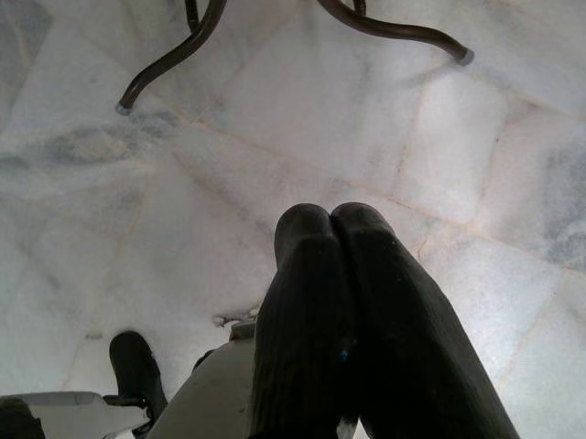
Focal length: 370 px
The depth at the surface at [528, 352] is 0.62m.
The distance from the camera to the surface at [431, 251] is 0.64m.
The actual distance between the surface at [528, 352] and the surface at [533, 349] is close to 0.01m.
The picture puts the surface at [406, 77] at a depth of 0.66m.
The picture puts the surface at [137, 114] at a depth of 0.68m.
